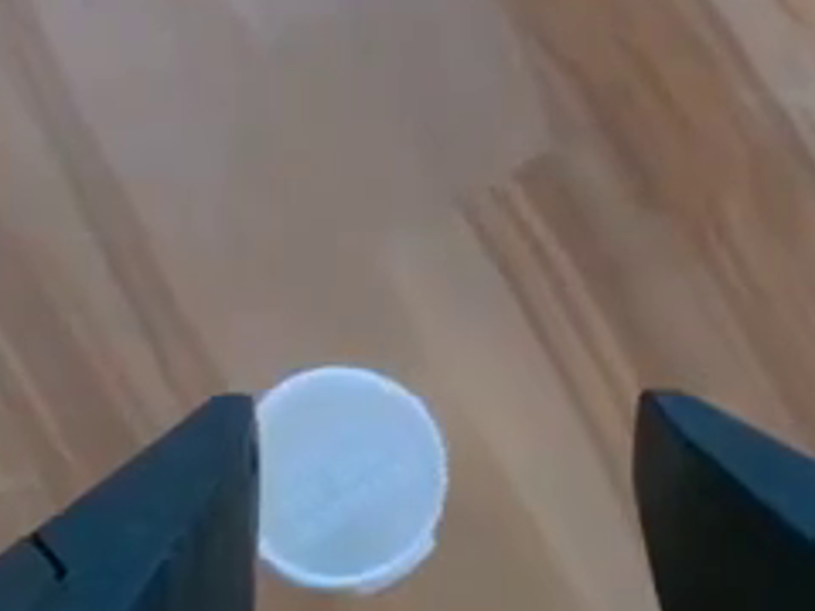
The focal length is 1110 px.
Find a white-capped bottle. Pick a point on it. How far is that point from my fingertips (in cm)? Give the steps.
Where the fingertips would meet: pixel (463, 439), depth: about 10.9 cm
White-capped bottle: pixel (346, 472), depth: about 13.2 cm
Ahead = object depth - fingertip depth = 13.2 - 10.9 = 2.3 cm
Right of the fingertips: about -1.2 cm
Down from the fingertips: about 0.8 cm
Distance = sqrt(ahead^2 + right^2 + down^2) = sqrt(2.3^2 + (-1.2)^2 + 0.8^2) = 2.7 cm
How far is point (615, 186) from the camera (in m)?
0.202
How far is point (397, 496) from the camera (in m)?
0.131
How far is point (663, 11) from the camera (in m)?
0.207
